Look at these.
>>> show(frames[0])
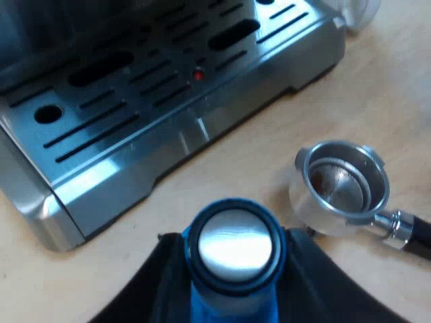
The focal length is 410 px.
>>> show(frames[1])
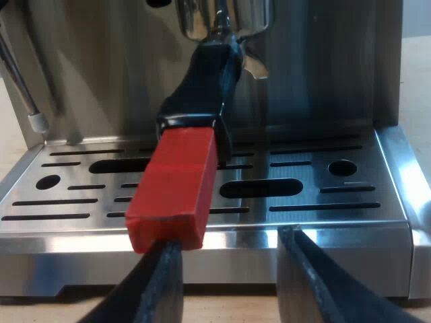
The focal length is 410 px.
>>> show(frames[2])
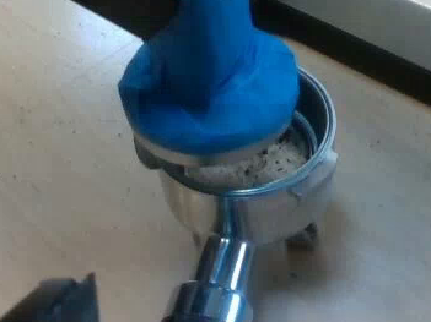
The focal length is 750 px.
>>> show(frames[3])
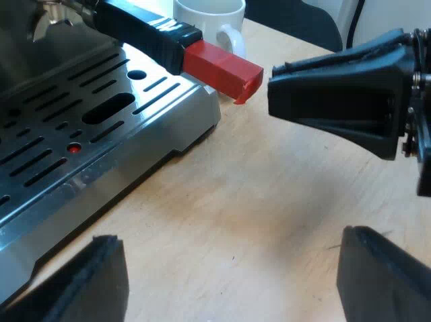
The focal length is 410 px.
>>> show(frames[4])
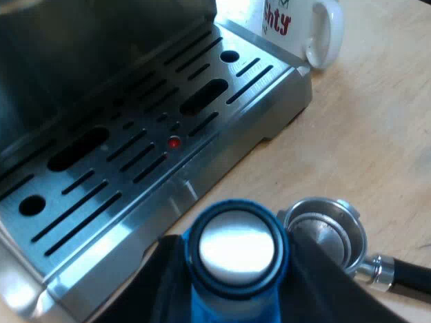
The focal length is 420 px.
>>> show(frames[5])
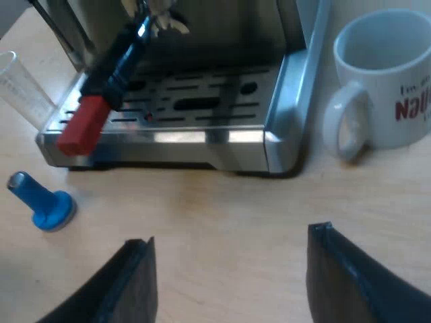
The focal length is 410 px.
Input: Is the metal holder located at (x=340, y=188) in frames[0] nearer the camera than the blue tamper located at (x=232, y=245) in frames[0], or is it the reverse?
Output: blue tamper
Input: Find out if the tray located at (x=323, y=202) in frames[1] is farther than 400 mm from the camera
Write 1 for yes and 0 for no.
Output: 0
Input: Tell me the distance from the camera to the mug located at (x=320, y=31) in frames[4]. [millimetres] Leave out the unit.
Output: 447
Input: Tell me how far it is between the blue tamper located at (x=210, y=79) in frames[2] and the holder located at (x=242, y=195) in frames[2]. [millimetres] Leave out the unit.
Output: 38
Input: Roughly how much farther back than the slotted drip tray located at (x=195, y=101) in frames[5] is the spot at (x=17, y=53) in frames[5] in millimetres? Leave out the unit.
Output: 363
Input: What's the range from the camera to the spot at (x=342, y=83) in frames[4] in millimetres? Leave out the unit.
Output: 471
